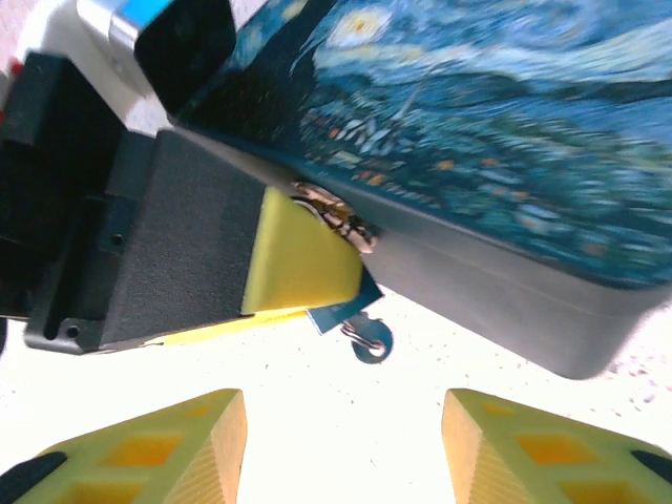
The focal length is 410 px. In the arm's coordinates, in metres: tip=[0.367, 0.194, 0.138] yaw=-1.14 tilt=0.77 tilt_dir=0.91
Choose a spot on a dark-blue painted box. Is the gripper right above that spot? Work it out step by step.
Dark-blue painted box: at (494, 137)
Spot straight below the gripper: (447, 370)
Offset right in the image ≈ 0.037 m
Offset up in the image ≈ 0.063 m
Image right, in the arm's axes = (cos(yaw), sin(yaw)) = (cos(-1.14), sin(-1.14)) = (0.418, -0.909)
Image up, in the arm's axes = (-sin(yaw), cos(yaw)) = (0.909, 0.418)
Move = offset right × image right + offset up × image up = 0.037 × (0.418, -0.909) + 0.063 × (0.909, 0.418) = (0.073, -0.007) m
Target = tip + move = (0.367, 0.194) + (0.073, -0.007) = (0.440, 0.187) m
Length of the move = √(0.073² + (-0.007)²) = 0.073 m
Lined up (within 0.02 m)? 0.073 ≥ 0.02, so no
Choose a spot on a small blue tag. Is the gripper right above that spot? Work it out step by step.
Small blue tag: at (334, 315)
Spot straight below the gripper: (447, 370)
Offset right in the image ≈ -0.015 m
Offset up in the image ≈ 0.022 m
Image right, in the arm's axes = (cos(yaw), sin(yaw)) = (cos(-1.14), sin(-1.14)) = (0.418, -0.909)
Image up, in the arm's axes = (-sin(yaw), cos(yaw)) = (0.909, 0.418)
Move = offset right × image right + offset up × image up = -0.015 × (0.418, -0.909) + 0.022 × (0.909, 0.418) = (0.014, 0.023) m
Target = tip + move = (0.367, 0.194) + (0.014, 0.023) = (0.381, 0.217) m
Length of the move = √(0.014² + 0.023²) = 0.027 m
Lined up (within 0.02 m)? 0.027 ≥ 0.02, so no
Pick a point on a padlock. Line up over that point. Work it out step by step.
Padlock: at (334, 219)
Spot straight below the gripper: (447, 370)
Offset right in the image ≈ -0.012 m
Offset up in the image ≈ 0.052 m
Image right, in the arm's axes = (cos(yaw), sin(yaw)) = (cos(-1.14), sin(-1.14)) = (0.418, -0.909)
Image up, in the arm's axes = (-sin(yaw), cos(yaw)) = (0.909, 0.418)
Move = offset right × image right + offset up × image up = -0.012 × (0.418, -0.909) + 0.052 × (0.909, 0.418) = (0.042, 0.033) m
Target = tip + move = (0.367, 0.194) + (0.042, 0.033) = (0.409, 0.227) m
Length of the move = √(0.042² + 0.033²) = 0.053 m
Already lined up (within 0.02 m)? 0.053 ≥ 0.02, so no
